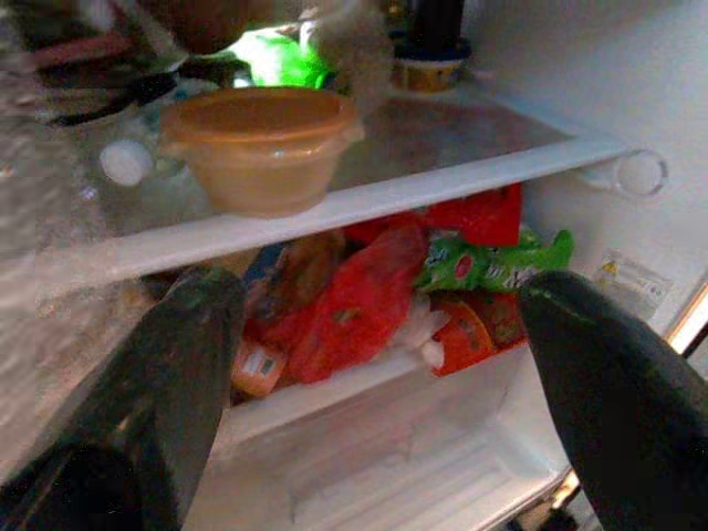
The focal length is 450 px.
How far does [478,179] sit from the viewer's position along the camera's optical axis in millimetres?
339

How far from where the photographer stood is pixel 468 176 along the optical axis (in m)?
0.34

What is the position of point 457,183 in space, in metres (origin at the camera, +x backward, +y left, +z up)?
(-0.331, -0.075, 0.060)

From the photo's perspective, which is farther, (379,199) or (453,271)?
(453,271)

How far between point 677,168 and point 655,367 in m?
0.43

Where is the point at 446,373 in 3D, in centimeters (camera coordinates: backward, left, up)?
(-43.5, -8.8, -10.5)

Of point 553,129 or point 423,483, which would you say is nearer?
point 553,129

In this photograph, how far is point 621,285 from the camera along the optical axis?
1.531ft

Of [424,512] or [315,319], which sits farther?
[424,512]

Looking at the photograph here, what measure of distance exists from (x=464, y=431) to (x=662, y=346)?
0.53m

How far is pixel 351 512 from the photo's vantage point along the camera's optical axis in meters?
0.52

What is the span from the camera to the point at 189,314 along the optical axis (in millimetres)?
76

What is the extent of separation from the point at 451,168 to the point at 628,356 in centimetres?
29.8

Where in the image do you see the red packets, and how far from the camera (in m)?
(361, 304), 0.378 m

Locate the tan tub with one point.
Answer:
[261,144]

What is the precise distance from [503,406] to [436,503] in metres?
0.15

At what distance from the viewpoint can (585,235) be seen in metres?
0.48

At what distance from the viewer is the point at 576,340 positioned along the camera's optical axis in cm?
8.1

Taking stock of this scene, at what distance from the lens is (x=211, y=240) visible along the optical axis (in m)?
0.25
